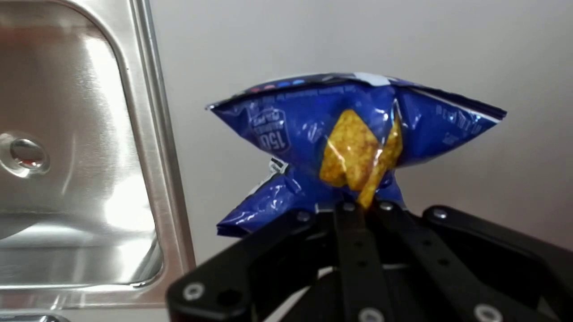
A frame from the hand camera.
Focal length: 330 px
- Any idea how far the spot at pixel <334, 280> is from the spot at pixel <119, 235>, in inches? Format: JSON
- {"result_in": 12.8}
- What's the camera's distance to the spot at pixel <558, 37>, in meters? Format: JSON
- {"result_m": 0.255}
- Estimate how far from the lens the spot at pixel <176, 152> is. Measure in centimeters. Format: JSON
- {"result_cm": 29.8}
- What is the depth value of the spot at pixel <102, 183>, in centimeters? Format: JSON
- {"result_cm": 31.6}
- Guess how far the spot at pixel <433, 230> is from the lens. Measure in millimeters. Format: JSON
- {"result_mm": 105}
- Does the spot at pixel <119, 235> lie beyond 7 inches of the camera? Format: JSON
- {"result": true}
